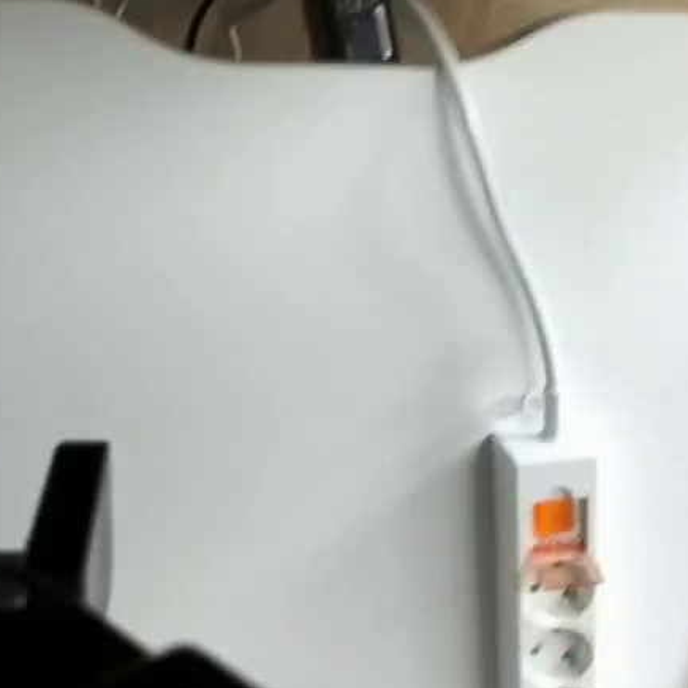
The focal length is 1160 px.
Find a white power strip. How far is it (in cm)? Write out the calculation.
Position in the image: (544, 649)
Opposite edges: (488, 590), (594, 587)
Span in pixels = √((594 − 488)² + (590 − 587)²) = 106 px
Real span ≈ 5.9 cm
Distance from the camera = focal length × real span / span in pixels = 1160 × 5.9 / 106 = 64.6 cm
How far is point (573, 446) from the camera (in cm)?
64.6
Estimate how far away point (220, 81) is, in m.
0.57
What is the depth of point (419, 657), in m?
0.70
